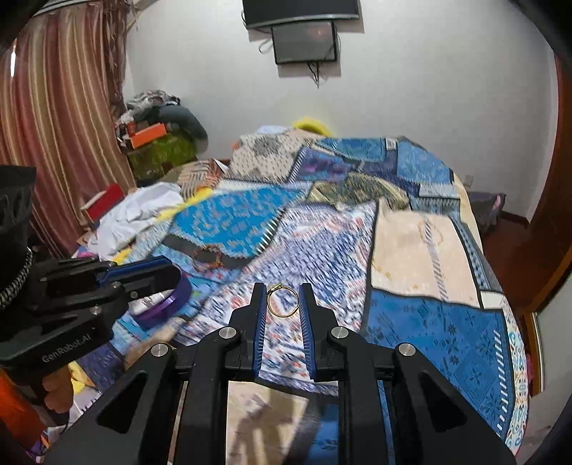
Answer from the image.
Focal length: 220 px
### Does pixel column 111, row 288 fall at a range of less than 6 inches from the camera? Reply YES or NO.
YES

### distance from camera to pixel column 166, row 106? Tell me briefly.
Estimated at 52.1 inches.

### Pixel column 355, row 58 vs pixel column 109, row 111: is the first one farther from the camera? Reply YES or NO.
NO

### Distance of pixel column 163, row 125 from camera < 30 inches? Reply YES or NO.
NO

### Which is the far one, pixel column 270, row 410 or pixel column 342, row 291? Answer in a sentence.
Pixel column 342, row 291 is deeper.

